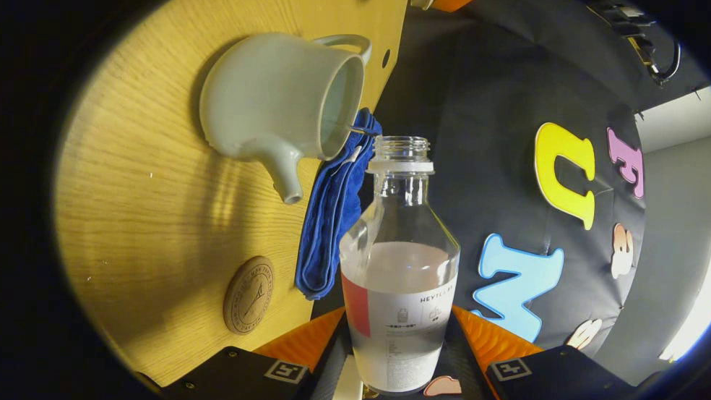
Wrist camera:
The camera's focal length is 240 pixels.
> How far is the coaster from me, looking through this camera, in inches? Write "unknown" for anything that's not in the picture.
Approximately 7.6 in.
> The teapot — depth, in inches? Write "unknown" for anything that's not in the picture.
Looks like 4.0 in.
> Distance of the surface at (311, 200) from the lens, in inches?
About 12.7 in from the camera.
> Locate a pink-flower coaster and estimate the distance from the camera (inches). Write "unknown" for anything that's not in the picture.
unknown
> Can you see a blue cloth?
Yes.
